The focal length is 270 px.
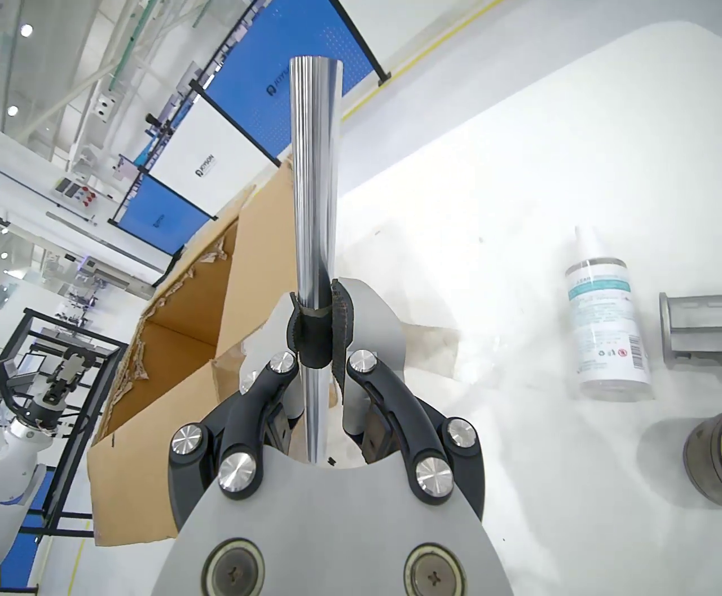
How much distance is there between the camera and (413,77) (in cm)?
203.2

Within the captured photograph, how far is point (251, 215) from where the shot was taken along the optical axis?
1.127ft

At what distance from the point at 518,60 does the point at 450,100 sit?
15.61 inches

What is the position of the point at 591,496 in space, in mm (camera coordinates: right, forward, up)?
(161, 157, -132)

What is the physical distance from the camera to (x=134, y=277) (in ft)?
13.472

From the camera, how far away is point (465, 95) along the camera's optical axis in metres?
1.511

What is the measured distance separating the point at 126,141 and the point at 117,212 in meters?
0.955

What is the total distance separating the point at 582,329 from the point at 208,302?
50.1cm

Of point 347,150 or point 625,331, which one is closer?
point 625,331

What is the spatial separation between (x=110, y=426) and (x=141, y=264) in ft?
14.759

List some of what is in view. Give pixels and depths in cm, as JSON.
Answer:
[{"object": "bottle", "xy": [605, 321], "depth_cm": 16.5}]

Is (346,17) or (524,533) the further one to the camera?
(346,17)

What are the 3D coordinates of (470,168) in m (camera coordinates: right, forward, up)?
(0.172, 0.360, 0.168)

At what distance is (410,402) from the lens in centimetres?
7.5

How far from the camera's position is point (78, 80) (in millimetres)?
2995

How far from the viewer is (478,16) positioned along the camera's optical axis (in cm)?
183.2

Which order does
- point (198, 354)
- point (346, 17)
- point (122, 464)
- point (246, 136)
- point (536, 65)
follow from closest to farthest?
point (122, 464) → point (198, 354) → point (536, 65) → point (346, 17) → point (246, 136)

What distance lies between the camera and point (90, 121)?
3.325m
